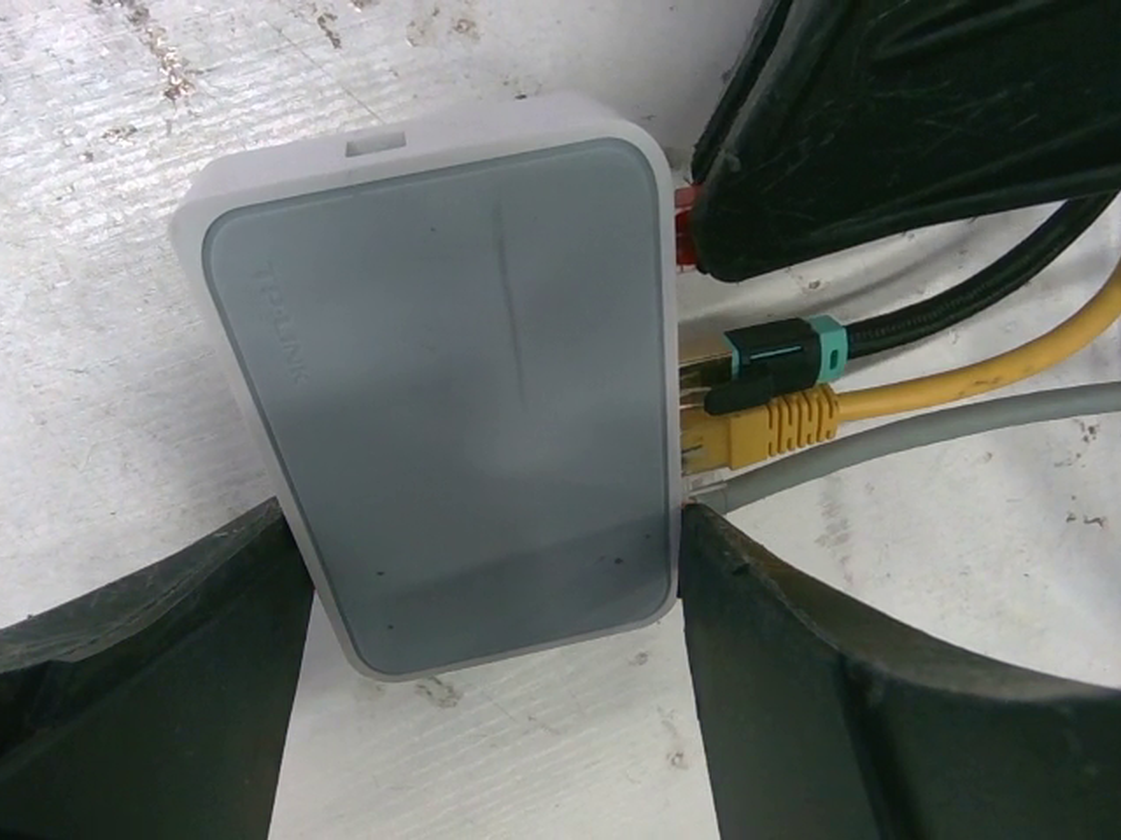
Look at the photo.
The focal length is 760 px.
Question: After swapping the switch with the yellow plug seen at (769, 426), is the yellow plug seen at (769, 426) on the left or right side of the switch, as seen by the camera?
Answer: left

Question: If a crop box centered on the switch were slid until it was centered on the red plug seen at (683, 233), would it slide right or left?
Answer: right

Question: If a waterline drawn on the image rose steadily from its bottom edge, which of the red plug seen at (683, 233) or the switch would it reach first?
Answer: the switch

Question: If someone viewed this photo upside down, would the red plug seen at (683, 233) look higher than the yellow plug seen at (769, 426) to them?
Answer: no

